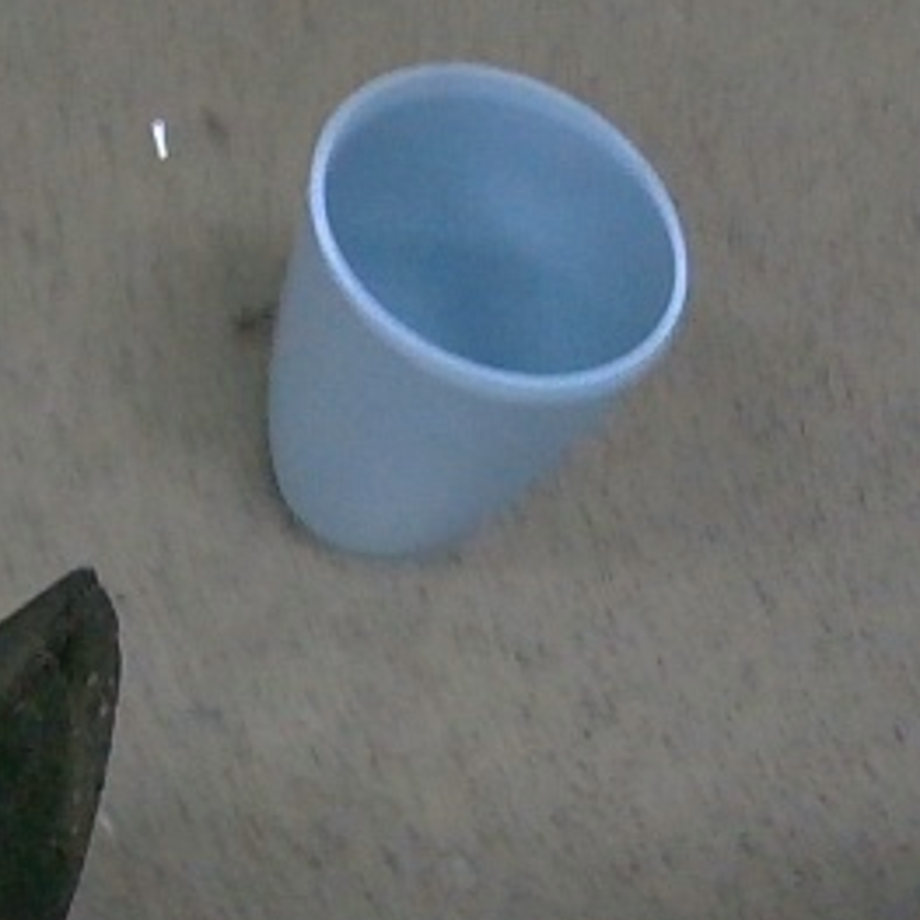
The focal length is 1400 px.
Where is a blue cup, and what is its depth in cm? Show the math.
Pixel: (484, 271)
Opposite edges: (426, 549), (531, 82)
Apparent size = √((531 - 426)² + (549 - 82)²) = 479 px
True size ≈ 10.7 cm
Distance from the camera = focal length × true size / apparent size = 1400 × 10.7 / 479 = 31.3 cm
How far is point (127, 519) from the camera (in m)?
0.323
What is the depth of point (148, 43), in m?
0.405
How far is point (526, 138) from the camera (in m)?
0.305
